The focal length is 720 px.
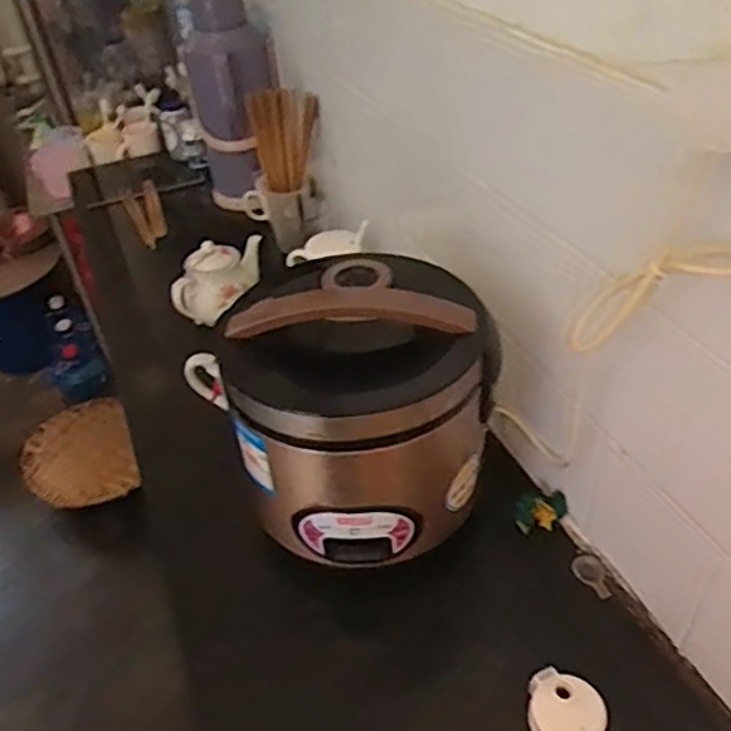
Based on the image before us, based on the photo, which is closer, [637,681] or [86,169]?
[637,681]

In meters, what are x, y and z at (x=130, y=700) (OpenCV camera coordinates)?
(-0.473, 0.672, 1.403)

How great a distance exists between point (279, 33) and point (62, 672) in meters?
1.353

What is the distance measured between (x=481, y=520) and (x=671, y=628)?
221 mm

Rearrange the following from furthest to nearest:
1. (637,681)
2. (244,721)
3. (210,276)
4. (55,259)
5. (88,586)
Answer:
(55,259), (88,586), (210,276), (244,721), (637,681)

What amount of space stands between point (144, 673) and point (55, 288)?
1.218 metres

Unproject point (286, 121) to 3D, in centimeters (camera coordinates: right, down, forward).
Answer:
(-13.6, -41.8, 126.2)

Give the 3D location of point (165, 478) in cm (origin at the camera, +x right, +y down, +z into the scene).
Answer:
(-49.6, 28.1, 176.6)

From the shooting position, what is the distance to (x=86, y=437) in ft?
6.271

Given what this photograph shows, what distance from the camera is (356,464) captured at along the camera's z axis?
0.669 metres

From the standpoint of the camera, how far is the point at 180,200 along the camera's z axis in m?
1.672

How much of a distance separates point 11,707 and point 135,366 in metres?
0.892

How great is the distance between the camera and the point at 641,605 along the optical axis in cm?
70.8

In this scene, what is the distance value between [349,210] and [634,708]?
92.0 centimetres

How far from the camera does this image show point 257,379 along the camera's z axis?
0.713 m

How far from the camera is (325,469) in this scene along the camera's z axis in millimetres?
669

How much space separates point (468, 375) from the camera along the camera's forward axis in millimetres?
647

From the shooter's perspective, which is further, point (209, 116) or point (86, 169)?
point (86, 169)

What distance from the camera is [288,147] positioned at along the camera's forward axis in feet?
4.202

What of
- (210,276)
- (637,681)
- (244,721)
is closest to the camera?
(637,681)

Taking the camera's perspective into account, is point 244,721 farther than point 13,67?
No

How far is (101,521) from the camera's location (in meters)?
1.771

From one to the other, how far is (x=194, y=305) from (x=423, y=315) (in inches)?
22.64
